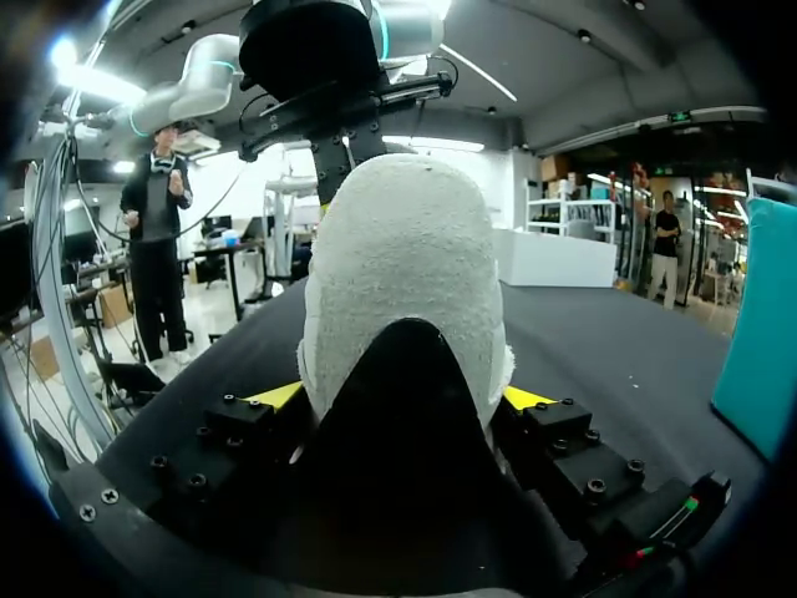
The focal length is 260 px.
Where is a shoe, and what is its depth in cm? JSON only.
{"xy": [405, 248], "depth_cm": 6.9}
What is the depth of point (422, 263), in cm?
6.9
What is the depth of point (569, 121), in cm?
284.2
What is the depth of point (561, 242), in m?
0.433
